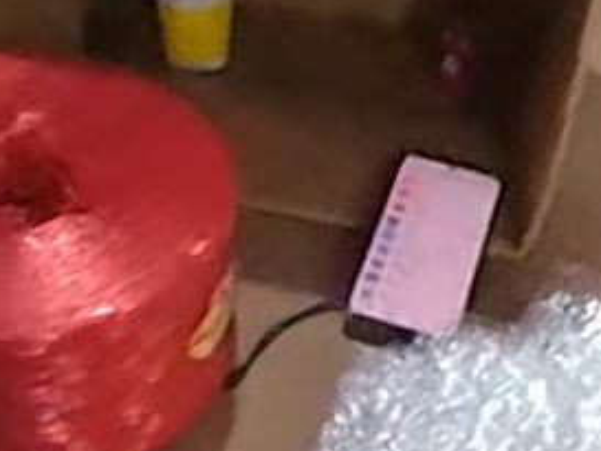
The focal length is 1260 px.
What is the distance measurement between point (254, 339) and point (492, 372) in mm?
160

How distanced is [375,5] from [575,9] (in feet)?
0.935

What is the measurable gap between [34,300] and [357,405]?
0.704ft

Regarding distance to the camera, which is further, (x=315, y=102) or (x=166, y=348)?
(x=315, y=102)

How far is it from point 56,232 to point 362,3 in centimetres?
45.2

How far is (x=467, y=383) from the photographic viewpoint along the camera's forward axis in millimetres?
727

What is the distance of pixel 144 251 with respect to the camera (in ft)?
2.210

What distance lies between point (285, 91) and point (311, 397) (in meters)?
0.391

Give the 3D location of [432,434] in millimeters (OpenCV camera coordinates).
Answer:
(73, 116, 704)

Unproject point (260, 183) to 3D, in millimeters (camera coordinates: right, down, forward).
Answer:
(-37, -39, 1172)

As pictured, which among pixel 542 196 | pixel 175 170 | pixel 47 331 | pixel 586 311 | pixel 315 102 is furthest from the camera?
pixel 315 102

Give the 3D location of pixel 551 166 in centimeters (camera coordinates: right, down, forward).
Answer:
(17.0, -4.0, 86.3)

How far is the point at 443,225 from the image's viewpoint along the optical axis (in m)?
0.891

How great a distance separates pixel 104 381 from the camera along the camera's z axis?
26.56 inches

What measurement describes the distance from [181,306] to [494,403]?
0.598ft

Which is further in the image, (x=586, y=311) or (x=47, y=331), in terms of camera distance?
(x=586, y=311)

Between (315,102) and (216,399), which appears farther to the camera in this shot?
(315,102)

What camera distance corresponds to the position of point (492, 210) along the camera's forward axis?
0.906m

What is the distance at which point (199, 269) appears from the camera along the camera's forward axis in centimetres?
68.1

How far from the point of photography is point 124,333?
663mm

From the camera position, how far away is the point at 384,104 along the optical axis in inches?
44.79

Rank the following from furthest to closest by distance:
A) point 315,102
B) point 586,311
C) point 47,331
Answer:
point 315,102, point 586,311, point 47,331

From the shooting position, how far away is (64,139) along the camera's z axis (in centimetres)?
75.9
